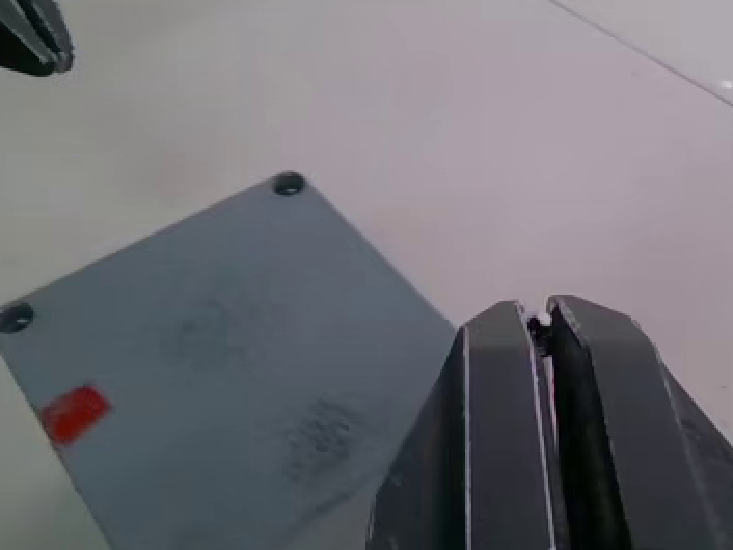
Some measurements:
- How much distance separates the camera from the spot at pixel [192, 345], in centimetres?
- Looks like 16.9 centimetres.
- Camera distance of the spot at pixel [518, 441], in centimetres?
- 6.6 centimetres.
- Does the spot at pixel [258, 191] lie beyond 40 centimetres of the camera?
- no
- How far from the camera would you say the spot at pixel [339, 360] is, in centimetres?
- Looks like 16.2 centimetres.
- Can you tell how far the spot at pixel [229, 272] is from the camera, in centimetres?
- The depth is 18.0 centimetres.
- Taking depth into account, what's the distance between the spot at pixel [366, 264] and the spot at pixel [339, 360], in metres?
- About 0.025 metres.
